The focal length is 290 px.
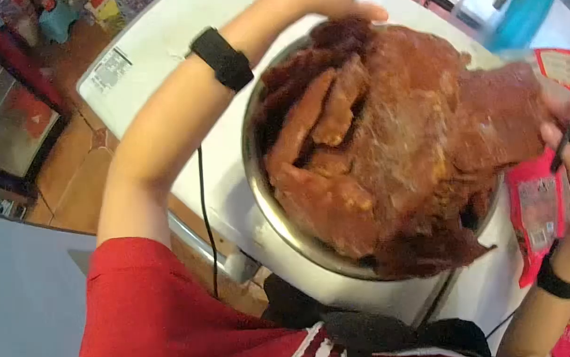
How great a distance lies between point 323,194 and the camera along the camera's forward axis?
0.269 metres

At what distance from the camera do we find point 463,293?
409 mm

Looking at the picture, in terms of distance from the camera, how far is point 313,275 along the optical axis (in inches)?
17.15

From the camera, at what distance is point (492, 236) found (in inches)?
17.03

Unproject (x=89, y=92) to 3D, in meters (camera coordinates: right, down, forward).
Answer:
(-0.457, -0.176, 0.530)

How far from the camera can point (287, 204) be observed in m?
0.321

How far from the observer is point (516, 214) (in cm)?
41.3

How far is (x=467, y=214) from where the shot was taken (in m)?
0.299

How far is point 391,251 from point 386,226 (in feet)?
0.163

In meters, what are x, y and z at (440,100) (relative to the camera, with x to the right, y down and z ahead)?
(0.142, -0.071, 0.232)

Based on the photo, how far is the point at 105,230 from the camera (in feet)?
0.651

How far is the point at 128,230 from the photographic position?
19.9 cm

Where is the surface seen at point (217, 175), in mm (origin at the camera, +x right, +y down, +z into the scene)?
(-110, -3, 460)
